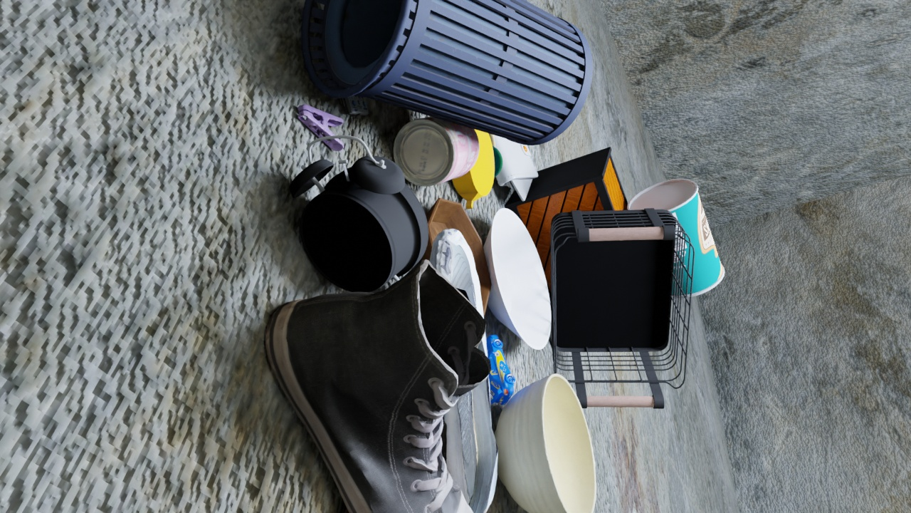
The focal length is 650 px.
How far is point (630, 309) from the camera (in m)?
0.771
